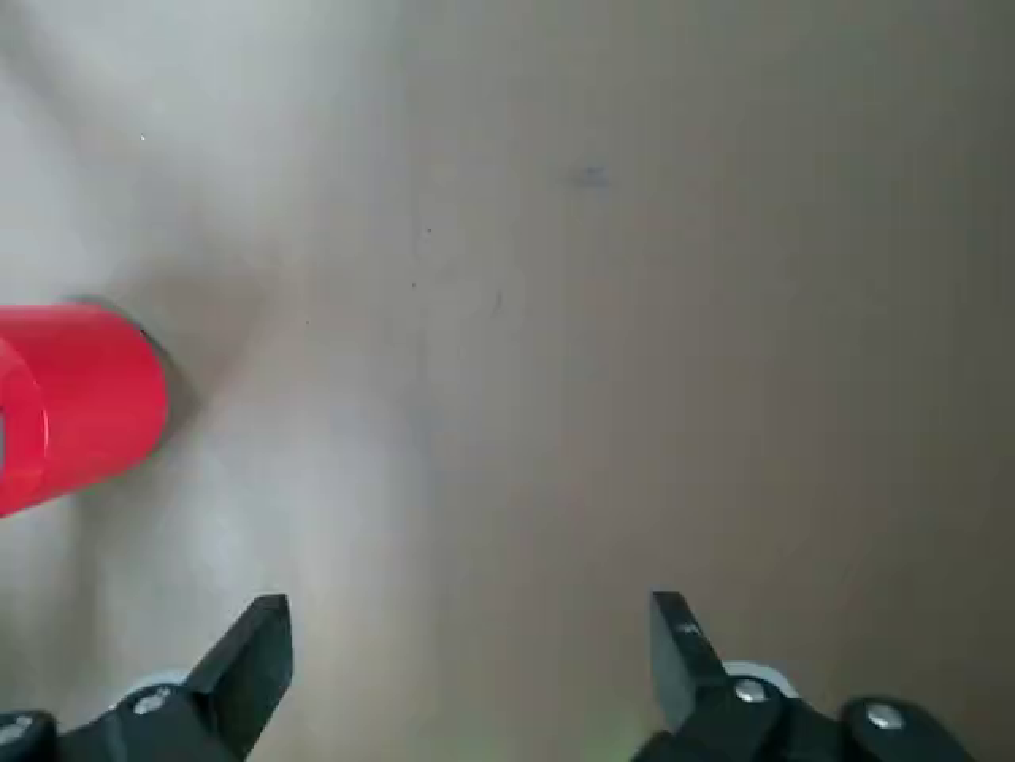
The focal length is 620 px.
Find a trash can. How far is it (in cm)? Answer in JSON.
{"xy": [72, 407], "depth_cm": 50.0}
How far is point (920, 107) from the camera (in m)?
0.568
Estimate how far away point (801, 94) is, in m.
0.571
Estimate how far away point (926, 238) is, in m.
0.583
